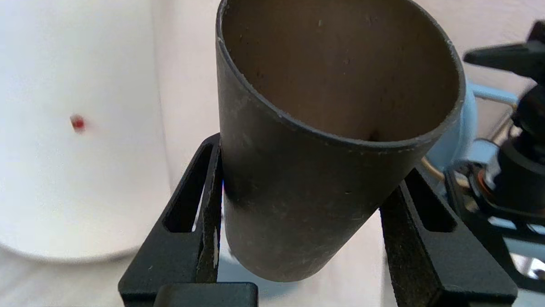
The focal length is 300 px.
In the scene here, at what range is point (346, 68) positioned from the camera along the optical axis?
15.9cm

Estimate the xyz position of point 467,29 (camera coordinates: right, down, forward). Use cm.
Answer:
(73.3, -46.9, 112.2)

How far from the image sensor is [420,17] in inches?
4.88

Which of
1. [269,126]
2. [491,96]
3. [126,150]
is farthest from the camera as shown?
[491,96]

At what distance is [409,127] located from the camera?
12.8cm

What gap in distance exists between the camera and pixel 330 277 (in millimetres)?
268

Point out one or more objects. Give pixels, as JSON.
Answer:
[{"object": "cup", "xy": [314, 187]}]

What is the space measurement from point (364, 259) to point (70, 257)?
25.7 cm

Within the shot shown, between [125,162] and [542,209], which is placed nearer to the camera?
[125,162]

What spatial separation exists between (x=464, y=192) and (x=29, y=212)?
517 mm

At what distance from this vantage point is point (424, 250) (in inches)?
4.04

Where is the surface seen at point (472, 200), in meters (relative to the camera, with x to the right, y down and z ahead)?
(0.288, 0.067, 0.429)

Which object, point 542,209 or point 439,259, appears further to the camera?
point 542,209

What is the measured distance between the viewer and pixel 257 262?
6.78 inches

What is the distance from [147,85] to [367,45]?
0.123m

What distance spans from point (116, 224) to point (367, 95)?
201 mm

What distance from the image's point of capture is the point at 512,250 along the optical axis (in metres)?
0.375

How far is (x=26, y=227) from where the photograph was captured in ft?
0.720
